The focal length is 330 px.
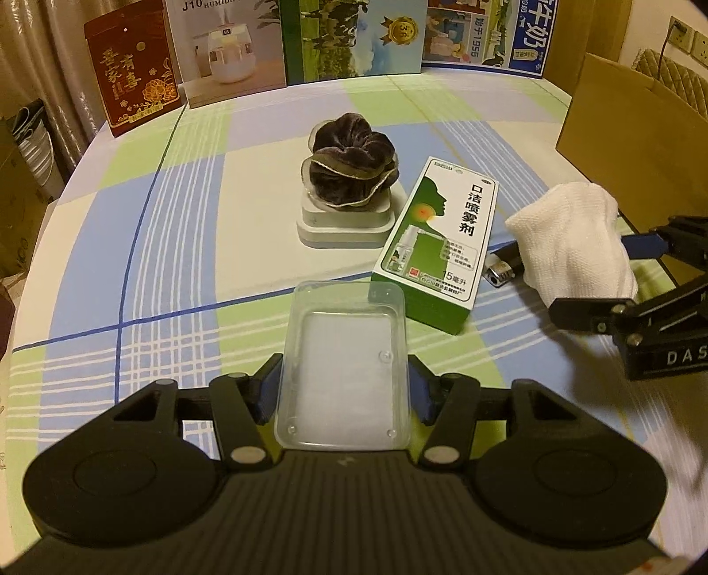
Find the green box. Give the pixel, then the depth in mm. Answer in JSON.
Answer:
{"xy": [436, 248], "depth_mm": 174}

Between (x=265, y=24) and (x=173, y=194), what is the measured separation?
24.1 centimetres

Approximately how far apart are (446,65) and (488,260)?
0.418 meters

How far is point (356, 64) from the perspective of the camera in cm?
38.0

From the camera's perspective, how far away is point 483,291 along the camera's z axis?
19.3 cm

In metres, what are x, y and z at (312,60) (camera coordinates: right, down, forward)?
(-0.042, -0.283, 0.357)

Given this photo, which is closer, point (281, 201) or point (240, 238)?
point (240, 238)

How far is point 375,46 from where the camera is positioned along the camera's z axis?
362 mm

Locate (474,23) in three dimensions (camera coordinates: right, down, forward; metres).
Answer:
(0.204, -0.407, 0.376)

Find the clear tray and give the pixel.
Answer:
[343, 367]

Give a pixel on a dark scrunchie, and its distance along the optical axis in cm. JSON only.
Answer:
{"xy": [350, 166], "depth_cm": 17.1}

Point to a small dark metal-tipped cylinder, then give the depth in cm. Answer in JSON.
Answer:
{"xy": [505, 268], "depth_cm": 19.7}

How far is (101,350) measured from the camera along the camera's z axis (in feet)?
0.546

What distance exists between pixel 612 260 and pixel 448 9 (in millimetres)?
453

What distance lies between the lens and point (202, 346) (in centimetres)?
17.2

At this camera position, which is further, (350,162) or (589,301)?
(350,162)

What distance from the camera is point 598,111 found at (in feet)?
0.724

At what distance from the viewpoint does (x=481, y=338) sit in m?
0.174

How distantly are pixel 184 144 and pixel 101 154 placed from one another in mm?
134

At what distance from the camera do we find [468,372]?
0.163m

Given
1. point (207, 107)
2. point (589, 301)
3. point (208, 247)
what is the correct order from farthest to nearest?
1. point (207, 107)
2. point (208, 247)
3. point (589, 301)
